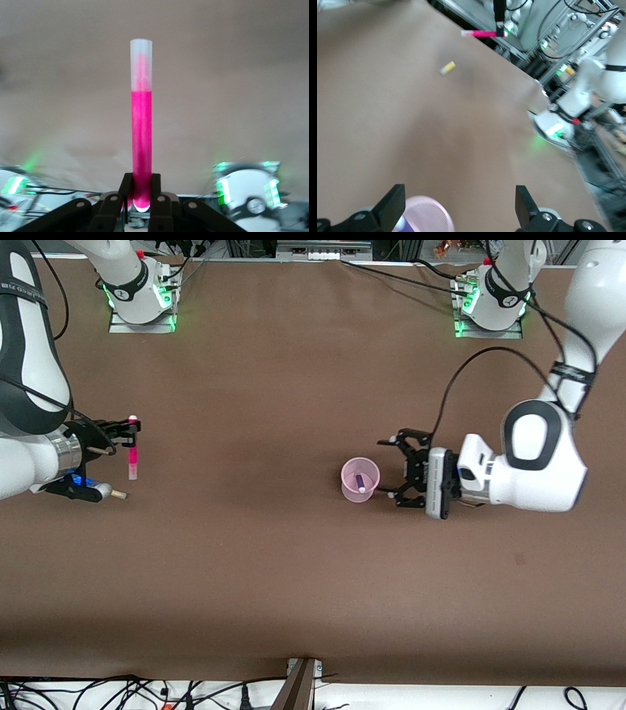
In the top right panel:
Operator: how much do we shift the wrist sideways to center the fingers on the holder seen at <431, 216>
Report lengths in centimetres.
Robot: 5.8 cm left
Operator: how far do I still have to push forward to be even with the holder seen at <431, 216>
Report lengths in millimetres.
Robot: 130 mm
